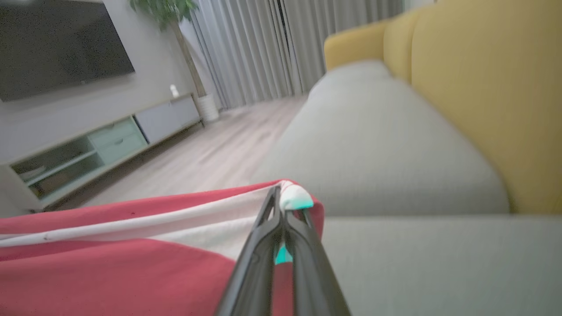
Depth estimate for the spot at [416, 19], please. 1.09 metres
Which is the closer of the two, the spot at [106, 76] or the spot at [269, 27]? the spot at [106, 76]
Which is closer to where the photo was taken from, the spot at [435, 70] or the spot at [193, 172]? the spot at [435, 70]
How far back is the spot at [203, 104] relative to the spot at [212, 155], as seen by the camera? 1.17 metres
